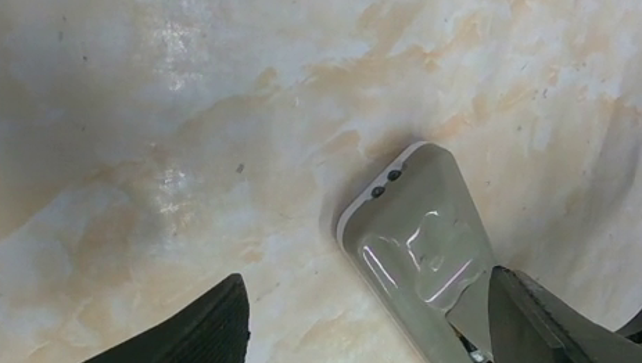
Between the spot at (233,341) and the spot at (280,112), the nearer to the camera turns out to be the spot at (233,341).
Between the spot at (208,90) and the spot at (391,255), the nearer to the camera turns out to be the spot at (208,90).
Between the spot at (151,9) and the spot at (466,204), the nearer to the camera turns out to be the spot at (151,9).
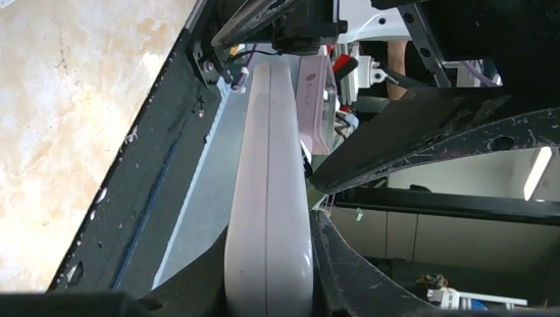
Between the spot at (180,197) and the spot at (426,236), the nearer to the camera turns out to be the spot at (180,197).
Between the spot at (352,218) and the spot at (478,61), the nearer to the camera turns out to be the spot at (478,61).
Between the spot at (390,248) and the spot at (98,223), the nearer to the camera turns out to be the spot at (98,223).
